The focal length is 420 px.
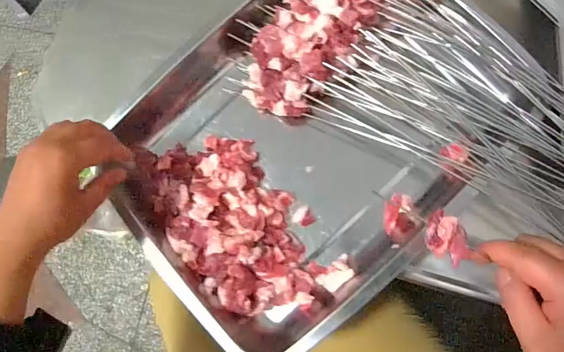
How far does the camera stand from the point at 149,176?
368 mm

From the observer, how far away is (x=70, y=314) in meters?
0.88

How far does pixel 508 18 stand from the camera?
1.207 ft

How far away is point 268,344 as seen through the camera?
0.34m

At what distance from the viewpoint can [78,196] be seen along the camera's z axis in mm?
261

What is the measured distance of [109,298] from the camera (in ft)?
3.00
